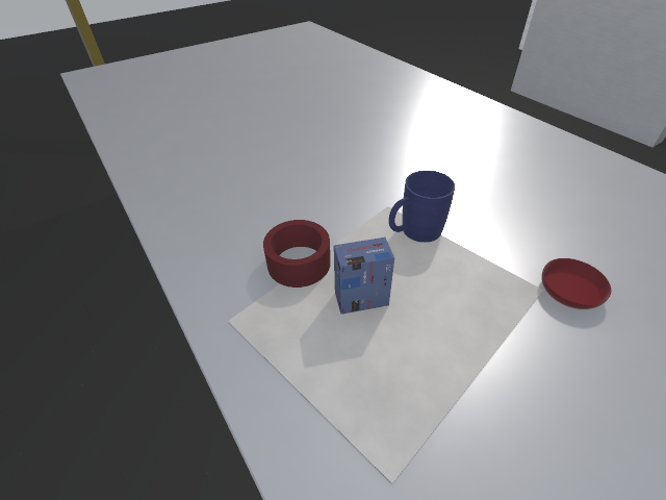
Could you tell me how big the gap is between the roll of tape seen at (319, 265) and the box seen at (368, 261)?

1.3 inches

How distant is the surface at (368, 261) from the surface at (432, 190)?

9.4 inches

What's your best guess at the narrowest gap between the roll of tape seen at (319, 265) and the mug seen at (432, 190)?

3.9 inches

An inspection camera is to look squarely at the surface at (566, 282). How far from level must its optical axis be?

90 deg

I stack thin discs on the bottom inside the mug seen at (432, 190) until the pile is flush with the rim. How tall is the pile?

3.4 inches

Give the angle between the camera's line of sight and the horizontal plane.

44 deg

